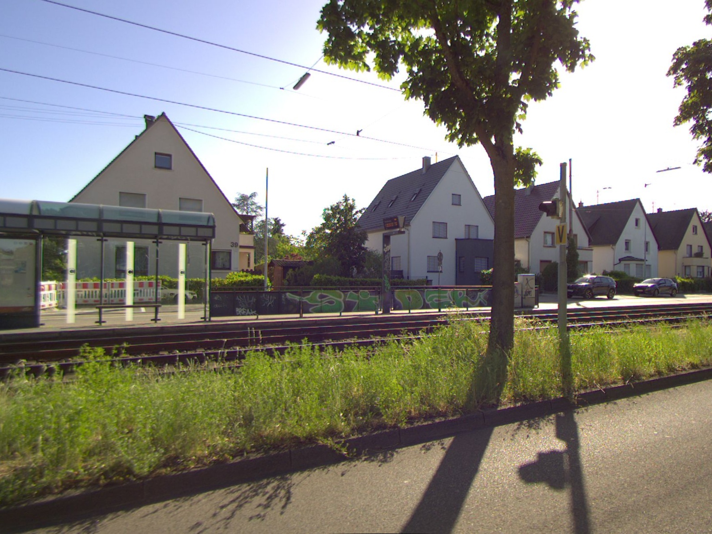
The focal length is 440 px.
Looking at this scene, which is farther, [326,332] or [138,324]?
[138,324]

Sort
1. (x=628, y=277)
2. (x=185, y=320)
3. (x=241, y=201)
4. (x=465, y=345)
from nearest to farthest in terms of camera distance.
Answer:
(x=465, y=345) → (x=185, y=320) → (x=628, y=277) → (x=241, y=201)

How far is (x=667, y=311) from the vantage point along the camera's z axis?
17.7m

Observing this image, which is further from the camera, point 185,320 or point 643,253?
point 643,253

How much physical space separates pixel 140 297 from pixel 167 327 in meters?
11.4

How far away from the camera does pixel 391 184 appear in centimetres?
4477

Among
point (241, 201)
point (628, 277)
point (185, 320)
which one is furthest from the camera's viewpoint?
point (241, 201)

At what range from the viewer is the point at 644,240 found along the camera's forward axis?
5172 centimetres

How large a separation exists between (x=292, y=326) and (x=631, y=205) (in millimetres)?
51807

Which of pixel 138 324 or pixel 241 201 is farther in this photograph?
pixel 241 201

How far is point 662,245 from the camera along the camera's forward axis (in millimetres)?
55464

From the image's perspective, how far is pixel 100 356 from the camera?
8.70 m

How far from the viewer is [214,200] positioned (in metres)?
29.4

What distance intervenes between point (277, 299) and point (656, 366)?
35.0 feet

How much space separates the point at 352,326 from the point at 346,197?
24227mm

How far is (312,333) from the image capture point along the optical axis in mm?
10643

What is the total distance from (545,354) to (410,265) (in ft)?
98.4

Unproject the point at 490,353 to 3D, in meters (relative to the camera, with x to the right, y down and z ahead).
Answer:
(1.89, 1.16, 6.03)

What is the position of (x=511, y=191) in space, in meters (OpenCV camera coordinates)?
(2.30, -1.08, 6.31)

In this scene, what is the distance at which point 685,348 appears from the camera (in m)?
7.11

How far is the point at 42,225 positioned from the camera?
34.4 ft

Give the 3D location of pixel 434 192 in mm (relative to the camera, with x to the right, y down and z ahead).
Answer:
(6688, -6035, 36798)

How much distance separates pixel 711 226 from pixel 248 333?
78.6 metres
